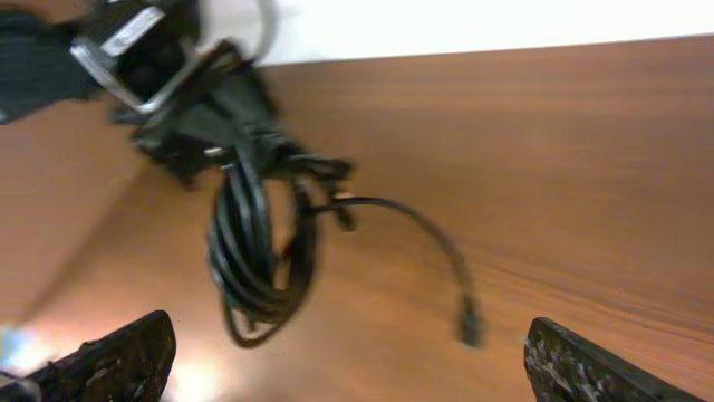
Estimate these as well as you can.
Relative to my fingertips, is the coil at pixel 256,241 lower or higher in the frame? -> higher
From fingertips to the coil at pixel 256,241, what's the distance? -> 87 millimeters
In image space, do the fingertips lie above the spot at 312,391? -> yes
